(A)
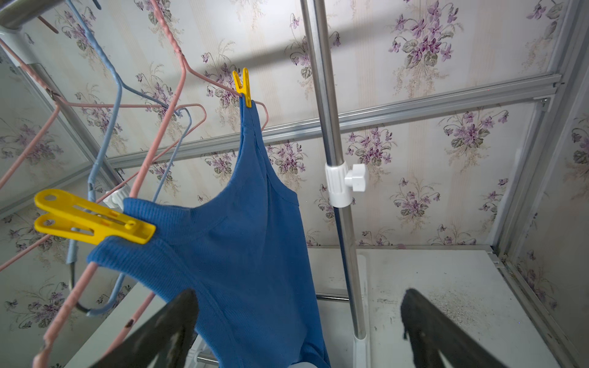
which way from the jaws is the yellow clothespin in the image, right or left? left
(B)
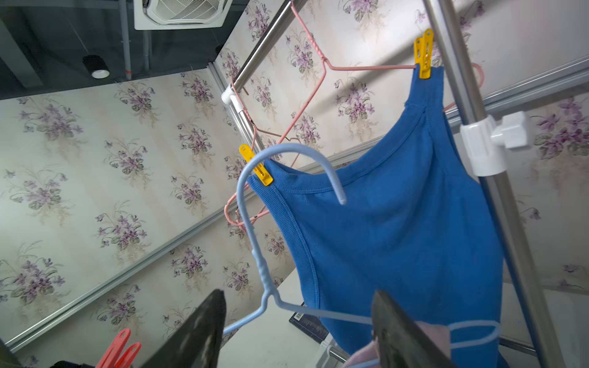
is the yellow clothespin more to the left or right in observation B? right
